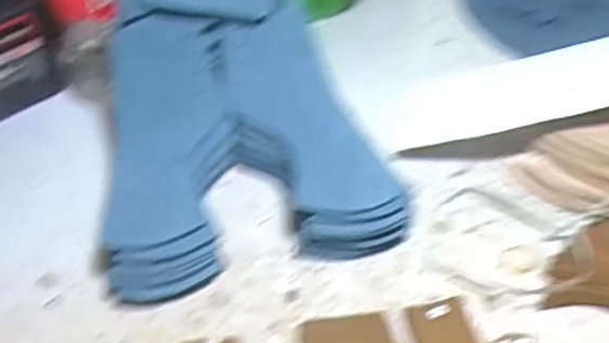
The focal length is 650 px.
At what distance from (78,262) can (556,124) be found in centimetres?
34.9

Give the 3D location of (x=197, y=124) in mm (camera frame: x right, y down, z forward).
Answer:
(-78, -34, 473)

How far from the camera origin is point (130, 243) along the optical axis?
405 millimetres

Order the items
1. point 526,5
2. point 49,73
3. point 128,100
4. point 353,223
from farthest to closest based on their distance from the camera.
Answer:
1. point 526,5
2. point 49,73
3. point 128,100
4. point 353,223

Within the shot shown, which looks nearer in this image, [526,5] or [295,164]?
[295,164]

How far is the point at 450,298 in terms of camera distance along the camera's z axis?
0.415 meters

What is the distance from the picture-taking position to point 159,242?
0.409 meters

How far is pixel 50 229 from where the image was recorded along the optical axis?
45.7cm

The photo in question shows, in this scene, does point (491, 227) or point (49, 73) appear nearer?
point (491, 227)

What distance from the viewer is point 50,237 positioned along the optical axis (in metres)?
0.453

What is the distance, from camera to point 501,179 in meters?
0.496

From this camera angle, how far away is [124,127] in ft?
1.585

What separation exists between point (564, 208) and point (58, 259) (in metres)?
0.355

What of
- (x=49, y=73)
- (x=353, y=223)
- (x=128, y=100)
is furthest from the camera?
(x=49, y=73)

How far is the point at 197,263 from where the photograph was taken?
0.421m

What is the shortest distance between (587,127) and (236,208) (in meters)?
0.249

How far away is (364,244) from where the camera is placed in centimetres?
44.0

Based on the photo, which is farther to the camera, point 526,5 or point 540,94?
point 526,5

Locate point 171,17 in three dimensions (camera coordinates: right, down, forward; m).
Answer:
(-0.100, -0.114, 0.484)

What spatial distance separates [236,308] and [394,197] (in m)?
0.127

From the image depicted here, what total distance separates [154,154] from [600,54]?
340mm

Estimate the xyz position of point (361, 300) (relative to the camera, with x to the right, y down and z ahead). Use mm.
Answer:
(37, 85, 425)

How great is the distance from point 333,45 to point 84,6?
0.224m
